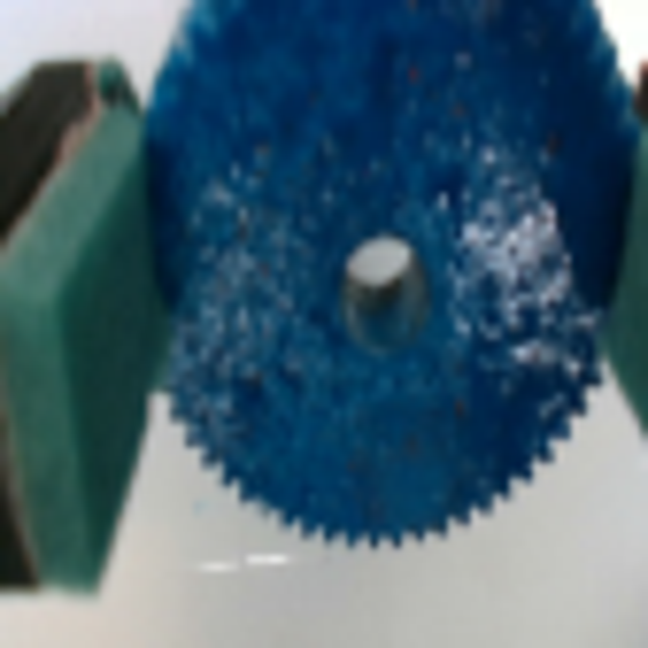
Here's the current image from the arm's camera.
[request] From this vantage point, how far off is the surface at (636, 567)? Round it.
[reply] Estimated at 26 centimetres.
